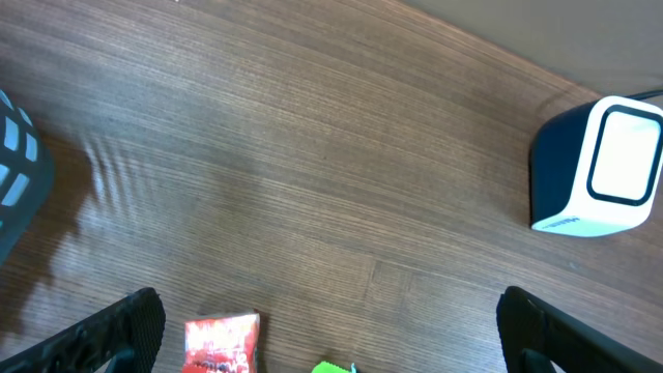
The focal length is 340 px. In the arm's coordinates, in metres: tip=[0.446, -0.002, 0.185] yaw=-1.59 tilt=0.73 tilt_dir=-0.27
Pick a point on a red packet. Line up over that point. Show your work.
Red packet: at (222, 338)
Going straight down, the gripper lands at: (279, 283)
Error right in the picture ~ -0.040 m
Error up in the picture ~ -0.037 m
Picture right, in the arm's axes = (cos(yaw), sin(yaw)) = (cos(-1.59), sin(-1.59)) = (-0.019, -1.000)
Picture up, in the arm's axes = (-sin(yaw), cos(yaw)) = (1.000, -0.019)
Move = error right * picture right + error up * picture up = -0.040 * (-0.019, -1.000) + (-0.037) * (1.000, -0.019) = (-0.036, 0.041) m
Goal = tip + move = (0.446, -0.002) + (-0.036, 0.041) = (0.410, 0.039) m
Distance to move = sqrt((-0.036)**2 + 0.041**2) = 0.055 m
Lined up before the move (within 0.02 m)? 0.055 >= 0.02, so no
